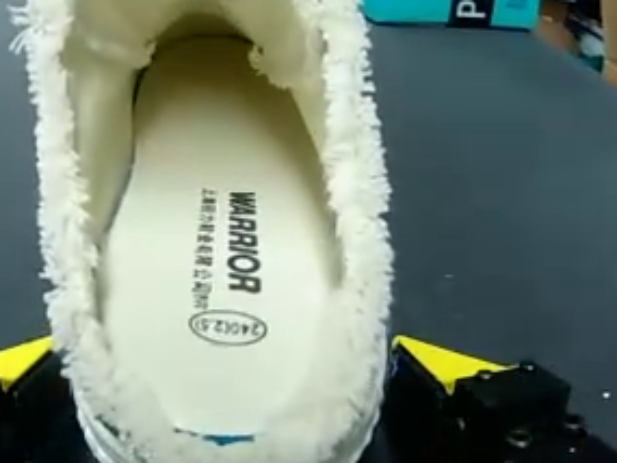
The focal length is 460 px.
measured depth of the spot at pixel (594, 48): 2010 millimeters.
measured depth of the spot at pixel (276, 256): 109 millimeters.
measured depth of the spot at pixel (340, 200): 89 millimeters.
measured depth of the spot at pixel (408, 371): 97 millimeters.
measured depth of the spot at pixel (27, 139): 208 millimeters.
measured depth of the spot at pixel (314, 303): 97 millimeters.
